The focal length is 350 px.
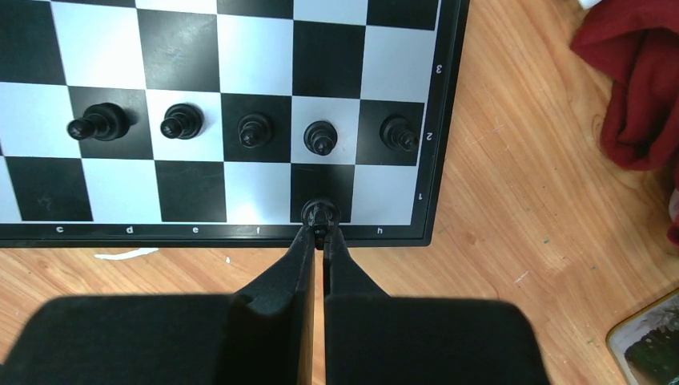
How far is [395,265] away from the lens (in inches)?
8.36

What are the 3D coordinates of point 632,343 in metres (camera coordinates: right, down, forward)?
(0.216, 0.112, 0.250)

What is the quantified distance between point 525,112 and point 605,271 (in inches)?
5.33

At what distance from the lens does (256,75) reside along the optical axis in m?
0.151

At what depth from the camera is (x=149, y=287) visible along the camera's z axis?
0.198 metres

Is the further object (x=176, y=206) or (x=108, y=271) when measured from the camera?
(x=108, y=271)

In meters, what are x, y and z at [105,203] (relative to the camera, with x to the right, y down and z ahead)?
(-0.110, 0.006, 0.162)

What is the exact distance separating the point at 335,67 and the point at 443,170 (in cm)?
8.5

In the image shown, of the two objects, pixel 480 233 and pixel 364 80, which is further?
pixel 480 233

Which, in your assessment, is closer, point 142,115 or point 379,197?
point 142,115

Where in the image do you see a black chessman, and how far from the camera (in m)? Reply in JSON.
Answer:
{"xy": [319, 213], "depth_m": 0.163}

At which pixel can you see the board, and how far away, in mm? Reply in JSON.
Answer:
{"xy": [436, 120], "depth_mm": 167}

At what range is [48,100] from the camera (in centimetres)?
14.5

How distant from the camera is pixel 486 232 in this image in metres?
0.212

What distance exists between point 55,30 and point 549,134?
0.243 metres

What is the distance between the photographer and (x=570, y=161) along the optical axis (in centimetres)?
20.2

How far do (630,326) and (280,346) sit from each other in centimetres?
30.9

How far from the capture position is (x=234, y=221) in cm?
17.3

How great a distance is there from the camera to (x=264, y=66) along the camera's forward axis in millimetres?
150
